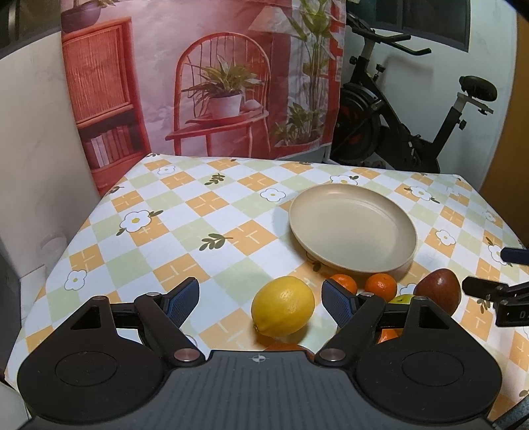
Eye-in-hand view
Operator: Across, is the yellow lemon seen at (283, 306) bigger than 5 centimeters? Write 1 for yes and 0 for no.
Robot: 1
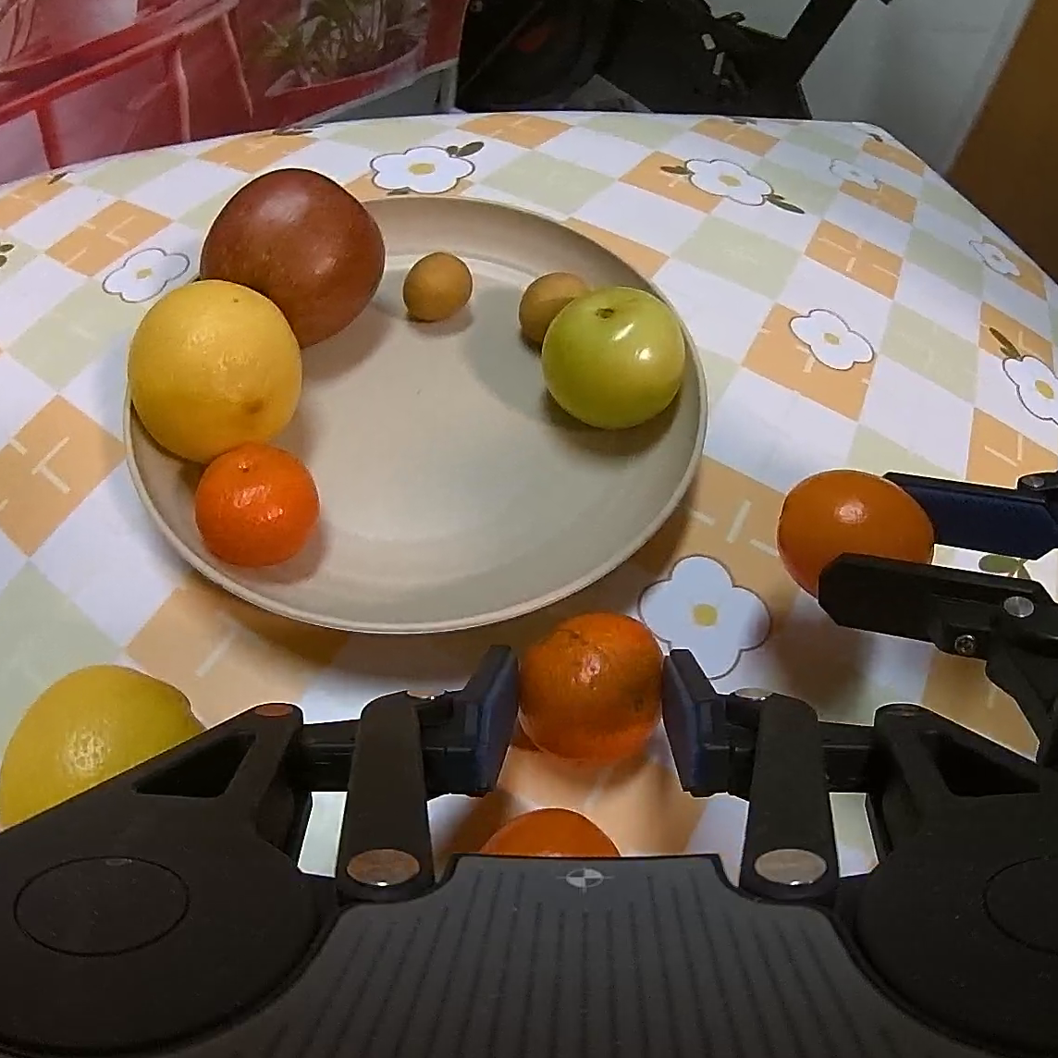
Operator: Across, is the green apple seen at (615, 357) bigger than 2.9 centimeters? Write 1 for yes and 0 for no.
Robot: 1
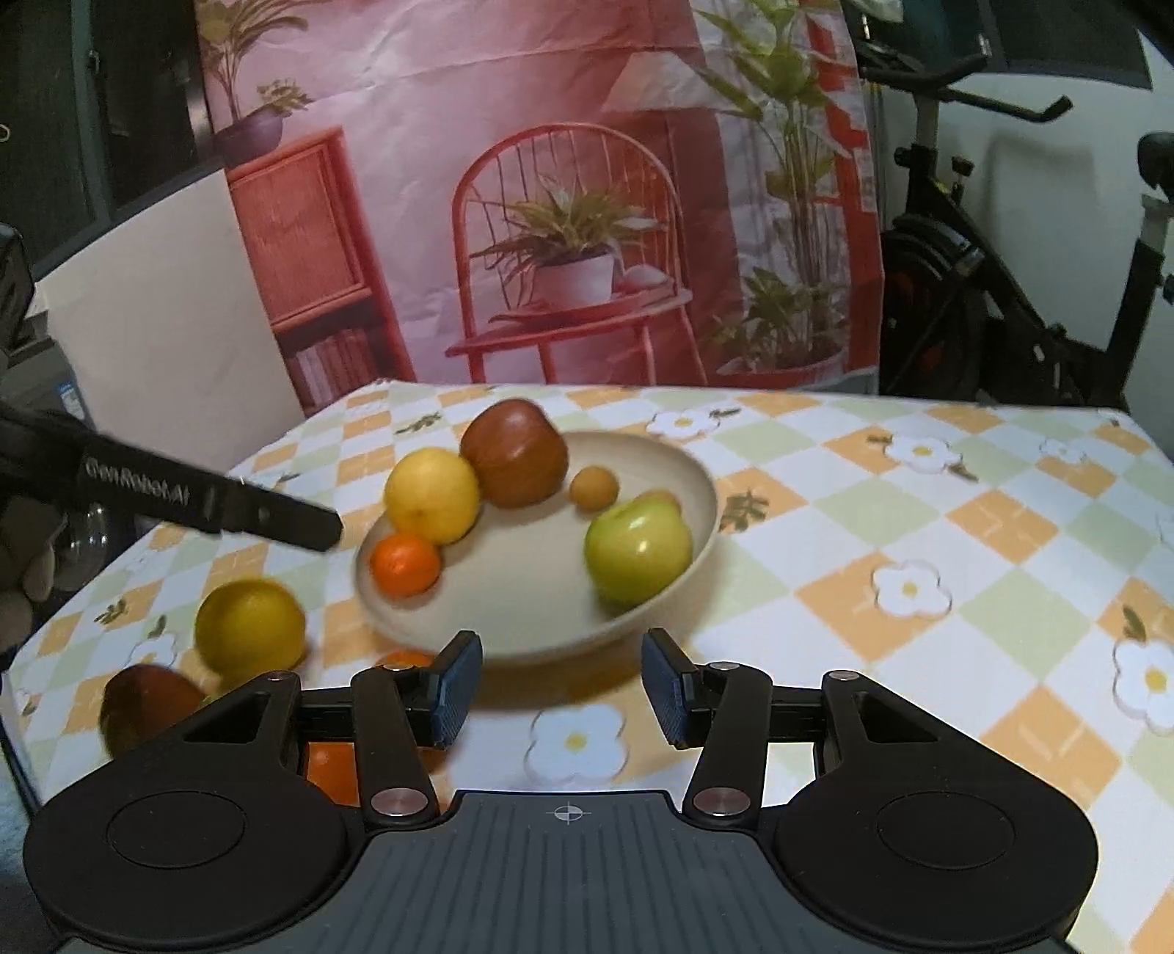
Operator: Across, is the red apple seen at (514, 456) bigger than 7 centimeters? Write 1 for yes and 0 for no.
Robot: 0
